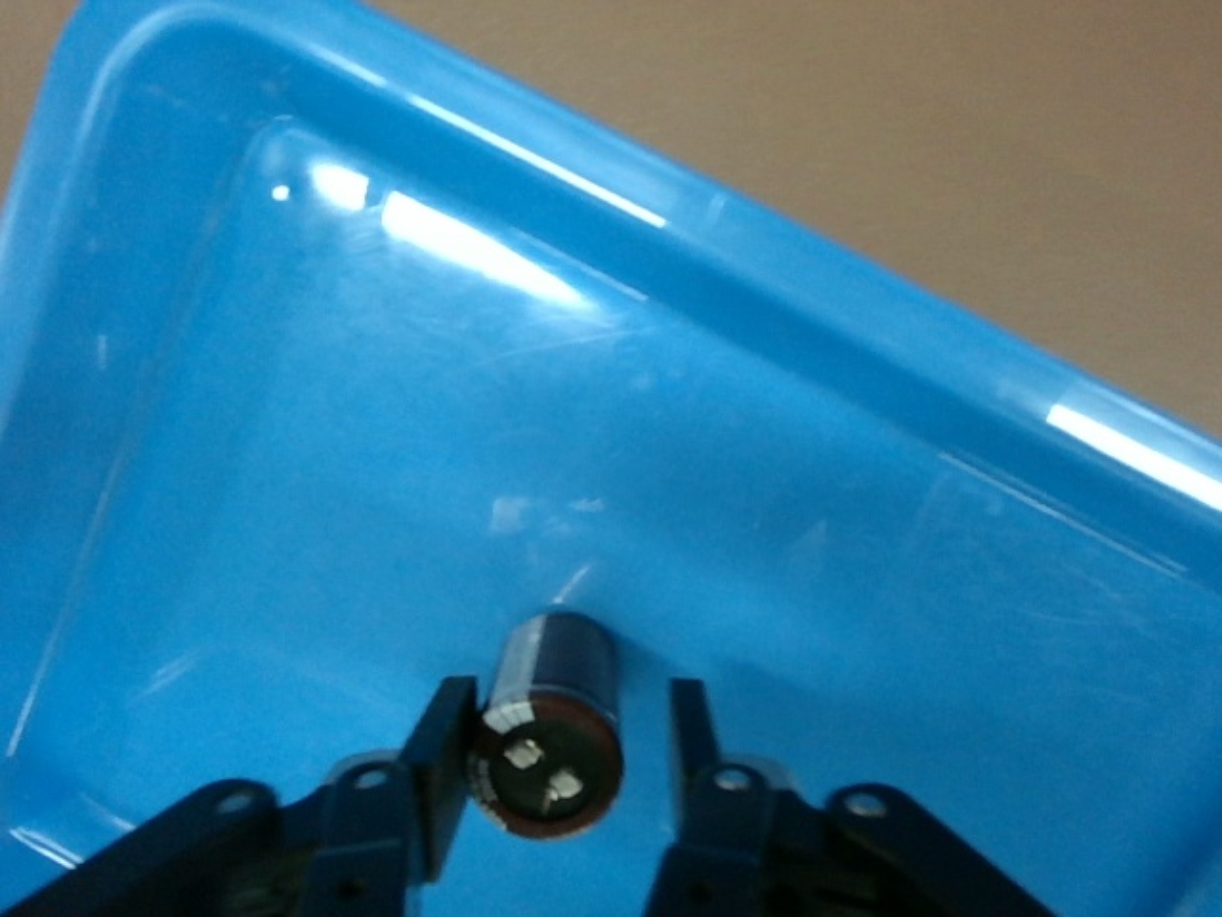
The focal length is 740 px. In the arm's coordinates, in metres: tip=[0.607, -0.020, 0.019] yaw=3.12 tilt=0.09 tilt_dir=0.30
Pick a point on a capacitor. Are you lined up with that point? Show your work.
Capacitor: pixel (552, 736)
Spot straight below the gripper: (570, 746)
Gap right in the picture ~ 0.002 m
Gap up in the picture ~ 0.016 m
Picture right, in the arm's axes = (cos(yaw), sin(yaw)) = (cos(3.12), sin(3.12)) = (-1.000, 0.022)
Picture up, in the arm's axes = (-sin(yaw), cos(yaw)) = (-0.022, -1.000)
Move = gap right * picture right + gap up * picture up = 0.002 * (-1.000, 0.022) + 0.016 * (-0.022, -1.000) = (-0.002, -0.016) m
Goal = tip + move = (0.607, -0.020) + (-0.002, -0.016) = (0.605, -0.036) m
Length of the move = sqrt((-0.002)**2 + (-0.016)**2) = 0.016 m
Lined up (within 0.02 m)? 0.016 < 0.02, so yes
